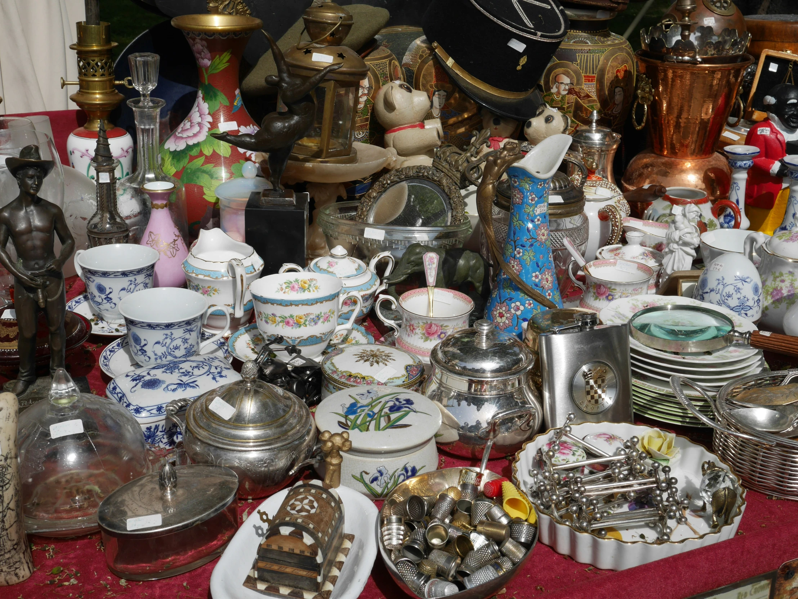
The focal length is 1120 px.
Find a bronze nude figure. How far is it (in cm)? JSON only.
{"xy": [282, 122], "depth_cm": 134.8}
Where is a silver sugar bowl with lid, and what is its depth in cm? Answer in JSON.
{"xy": [247, 430], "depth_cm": 101.3}
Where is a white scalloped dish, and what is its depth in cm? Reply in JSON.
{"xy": [630, 537], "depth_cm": 102.2}
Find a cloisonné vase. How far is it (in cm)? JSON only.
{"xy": [210, 115], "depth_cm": 151.5}
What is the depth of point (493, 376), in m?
1.075
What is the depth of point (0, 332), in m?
1.226
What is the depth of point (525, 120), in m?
1.670
